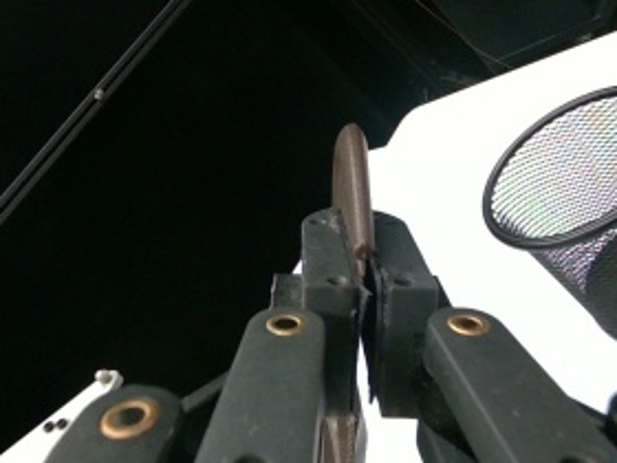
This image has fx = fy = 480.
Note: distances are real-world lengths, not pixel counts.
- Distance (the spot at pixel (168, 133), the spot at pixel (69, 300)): 48.5cm
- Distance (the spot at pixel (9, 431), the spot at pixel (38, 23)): 96.1cm
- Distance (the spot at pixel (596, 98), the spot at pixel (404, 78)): 141.4cm
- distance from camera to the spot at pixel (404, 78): 155.2cm
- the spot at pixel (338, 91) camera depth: 152.1cm
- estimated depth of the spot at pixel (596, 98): 22.1cm
